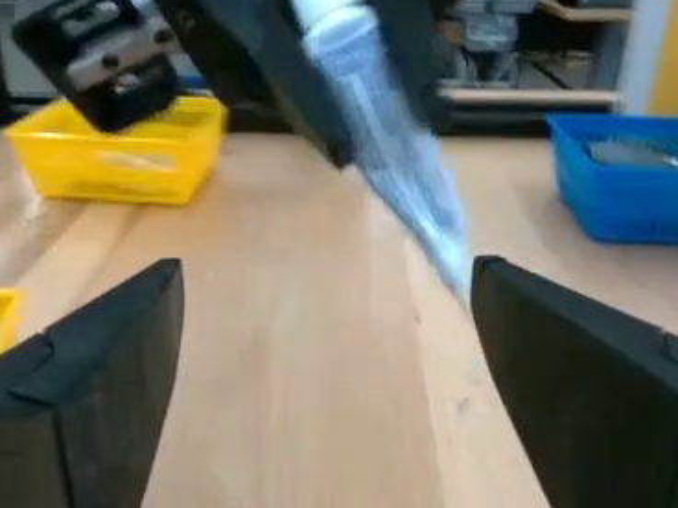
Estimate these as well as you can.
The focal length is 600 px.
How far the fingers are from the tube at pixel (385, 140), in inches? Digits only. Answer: 1.4
